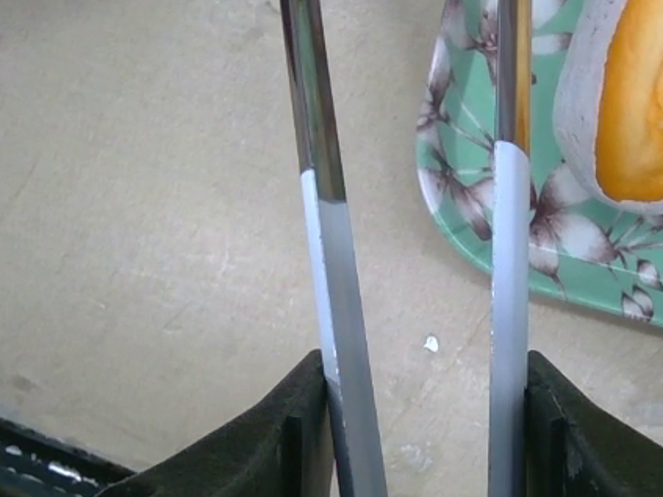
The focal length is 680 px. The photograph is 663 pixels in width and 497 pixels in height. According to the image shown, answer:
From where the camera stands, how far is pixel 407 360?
0.241m

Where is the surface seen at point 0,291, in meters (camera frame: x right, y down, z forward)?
(-0.124, 0.017, 0.276)

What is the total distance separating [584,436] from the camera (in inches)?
3.49

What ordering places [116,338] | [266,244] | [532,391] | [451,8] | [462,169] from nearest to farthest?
[532,391]
[451,8]
[462,169]
[266,244]
[116,338]

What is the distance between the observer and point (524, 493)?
4.32 inches

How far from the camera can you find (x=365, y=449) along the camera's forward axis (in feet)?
0.412

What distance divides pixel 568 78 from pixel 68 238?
7.30 inches

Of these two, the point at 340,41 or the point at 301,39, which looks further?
the point at 340,41

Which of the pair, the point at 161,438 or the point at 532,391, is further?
the point at 161,438

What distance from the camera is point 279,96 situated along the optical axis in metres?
0.235

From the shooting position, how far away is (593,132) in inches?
6.82

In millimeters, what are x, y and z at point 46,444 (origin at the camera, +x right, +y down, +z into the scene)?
(-113, 79, 284)

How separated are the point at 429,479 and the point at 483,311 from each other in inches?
2.73

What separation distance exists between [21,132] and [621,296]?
0.216m

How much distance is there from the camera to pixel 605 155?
0.173m

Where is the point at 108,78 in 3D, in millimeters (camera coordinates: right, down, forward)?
(-75, -57, 248)

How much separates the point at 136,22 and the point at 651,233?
18.4cm

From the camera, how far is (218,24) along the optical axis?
235 millimetres

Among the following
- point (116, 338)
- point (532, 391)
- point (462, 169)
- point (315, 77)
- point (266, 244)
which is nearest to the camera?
point (532, 391)

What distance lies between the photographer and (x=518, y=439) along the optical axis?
113mm

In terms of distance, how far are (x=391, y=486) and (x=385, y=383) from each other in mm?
42

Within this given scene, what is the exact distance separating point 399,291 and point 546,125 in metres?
0.075

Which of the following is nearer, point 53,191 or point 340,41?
point 340,41
